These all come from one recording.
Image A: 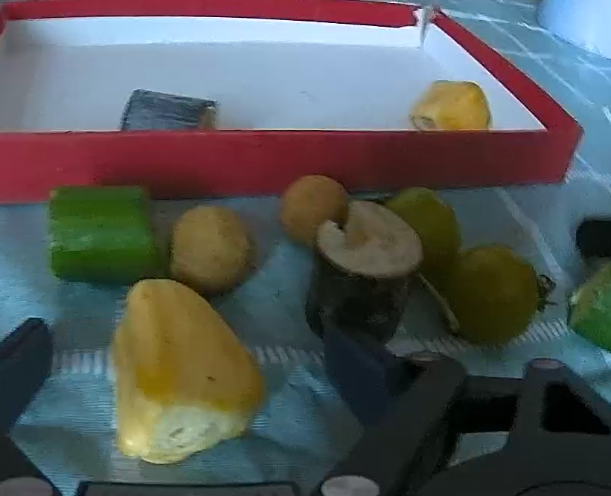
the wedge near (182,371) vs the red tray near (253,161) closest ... The wedge
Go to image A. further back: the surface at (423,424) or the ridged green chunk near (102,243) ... The ridged green chunk near (102,243)
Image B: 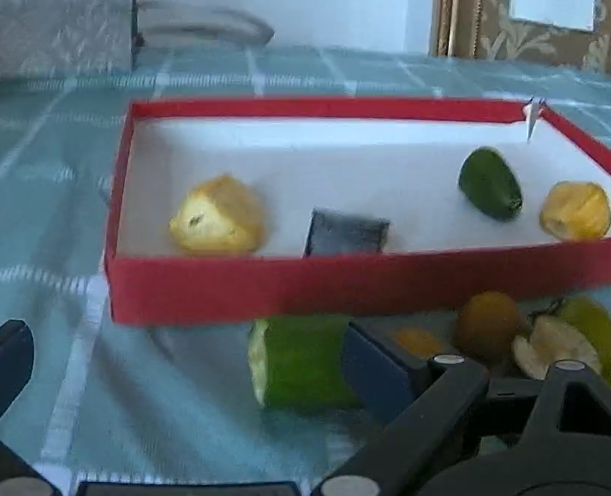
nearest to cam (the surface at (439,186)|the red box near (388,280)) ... The red box near (388,280)
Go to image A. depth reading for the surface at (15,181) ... 193mm
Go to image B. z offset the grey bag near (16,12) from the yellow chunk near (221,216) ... 203mm
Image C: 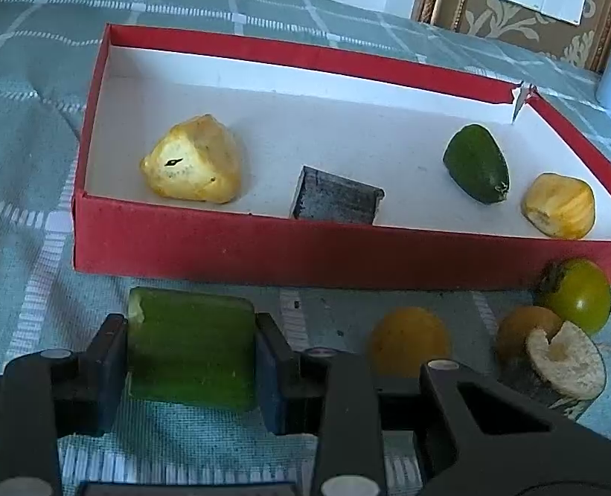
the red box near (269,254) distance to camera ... 196mm
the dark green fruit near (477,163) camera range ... 299mm
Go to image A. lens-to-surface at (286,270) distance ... 203mm
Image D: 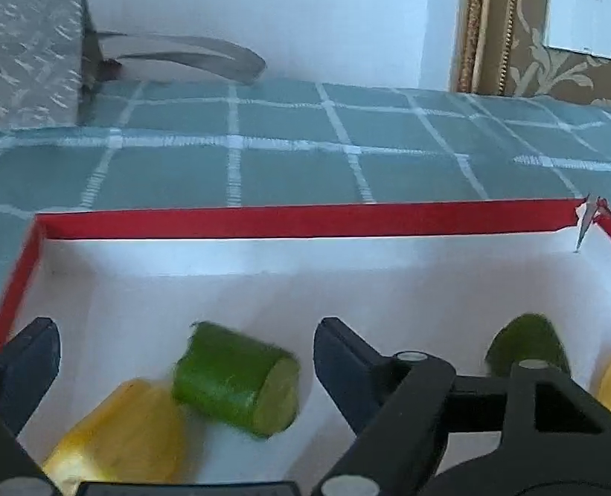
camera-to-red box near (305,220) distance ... 277mm
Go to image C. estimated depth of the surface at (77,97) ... 286mm
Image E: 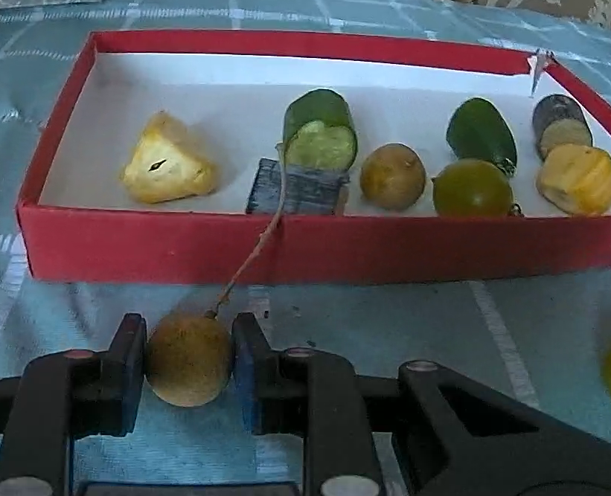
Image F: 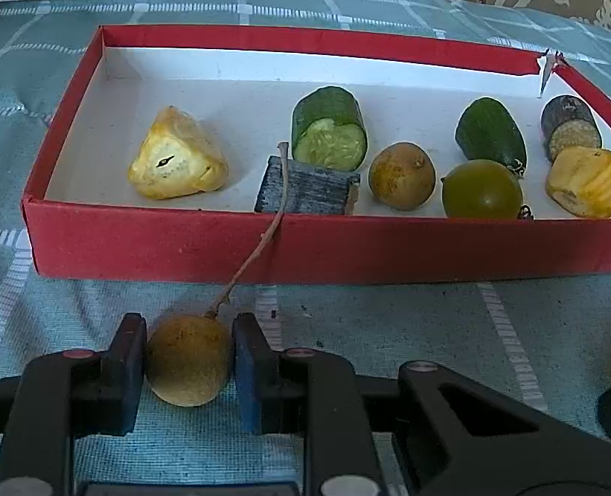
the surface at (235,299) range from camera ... 191mm
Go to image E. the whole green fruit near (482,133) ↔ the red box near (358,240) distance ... 124mm
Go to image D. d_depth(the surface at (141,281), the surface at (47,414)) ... 74mm
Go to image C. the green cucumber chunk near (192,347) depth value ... 131mm
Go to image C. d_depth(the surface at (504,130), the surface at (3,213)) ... 205mm
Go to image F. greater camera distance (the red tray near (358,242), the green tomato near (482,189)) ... The green tomato
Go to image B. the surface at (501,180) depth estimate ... 309mm
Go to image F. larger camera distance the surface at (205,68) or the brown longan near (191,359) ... The surface at (205,68)
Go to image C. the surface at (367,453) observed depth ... 73mm
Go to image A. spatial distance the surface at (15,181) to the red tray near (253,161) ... 94mm
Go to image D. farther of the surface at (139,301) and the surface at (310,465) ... The surface at (139,301)
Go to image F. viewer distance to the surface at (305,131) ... 233mm
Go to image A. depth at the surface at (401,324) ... 192mm
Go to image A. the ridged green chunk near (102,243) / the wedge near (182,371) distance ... 56mm
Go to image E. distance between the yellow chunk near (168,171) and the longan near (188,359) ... 101mm
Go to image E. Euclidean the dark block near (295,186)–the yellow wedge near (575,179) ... 157mm
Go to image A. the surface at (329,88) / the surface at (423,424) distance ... 274mm
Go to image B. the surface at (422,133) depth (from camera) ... 400mm
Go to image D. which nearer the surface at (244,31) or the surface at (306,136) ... The surface at (306,136)
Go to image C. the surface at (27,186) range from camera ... 214mm
